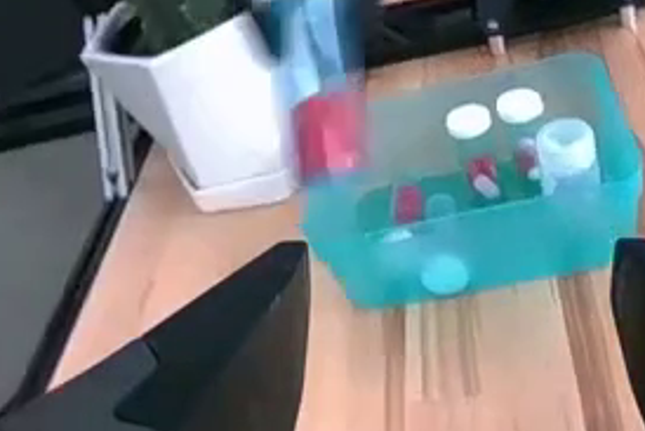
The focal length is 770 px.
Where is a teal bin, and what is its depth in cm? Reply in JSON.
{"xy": [528, 236], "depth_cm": 40.4}
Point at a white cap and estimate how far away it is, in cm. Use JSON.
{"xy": [469, 118], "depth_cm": 46.2}
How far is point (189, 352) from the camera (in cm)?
7.1
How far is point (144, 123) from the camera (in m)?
0.523
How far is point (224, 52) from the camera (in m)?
0.472
